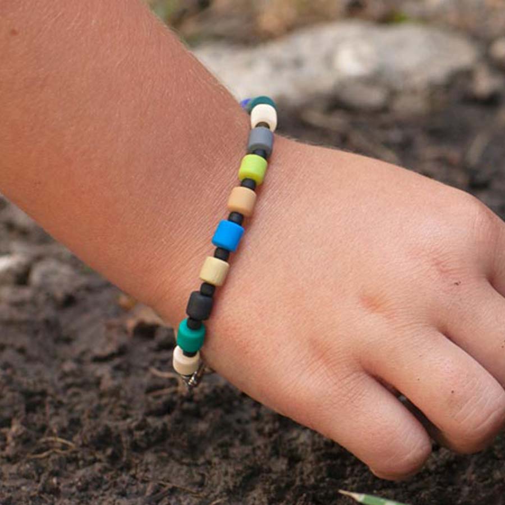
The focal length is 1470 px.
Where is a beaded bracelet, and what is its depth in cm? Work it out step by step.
Pixel: (226, 240)
Edges: (182, 377), (269, 99)
Apparent span = sqrt((269 - 182)**2 + (377 - 99)**2) = 291 px
Actual span ~ 6.0 cm
Depth = focal length * actual span / apparent span = 1470 * 6.0 / 291 = 30.3 cm
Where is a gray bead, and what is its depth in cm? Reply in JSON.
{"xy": [260, 140], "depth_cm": 31.3}
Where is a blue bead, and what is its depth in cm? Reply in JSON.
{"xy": [228, 235], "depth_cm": 30.0}
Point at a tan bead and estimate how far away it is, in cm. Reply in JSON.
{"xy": [214, 271], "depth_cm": 29.8}
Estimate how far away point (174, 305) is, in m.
0.308
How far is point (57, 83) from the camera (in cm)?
30.1
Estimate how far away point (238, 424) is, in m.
0.338
